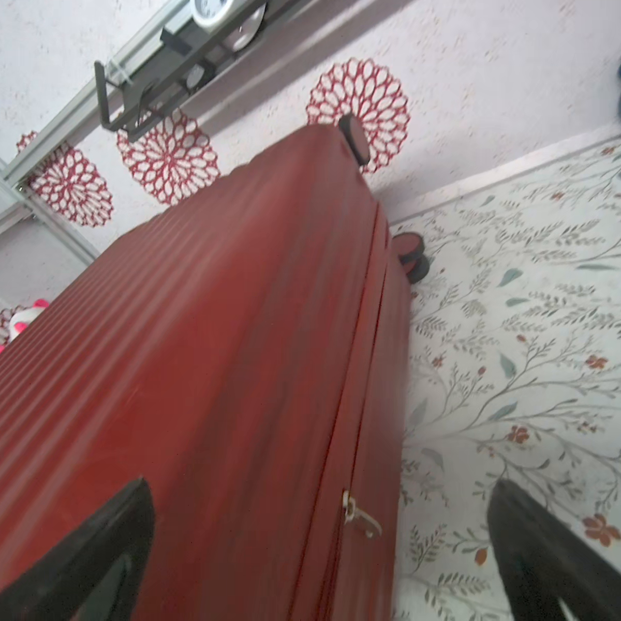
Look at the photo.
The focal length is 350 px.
how far do my fingers have to go to hit the wheel near [359, 149], each way Answer: 0.038 m to the right, then 0.059 m up, then 0.356 m forward
Is 0.1 m more than the distance from the fingertips to the suitcase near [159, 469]? Yes or no? Answer: yes
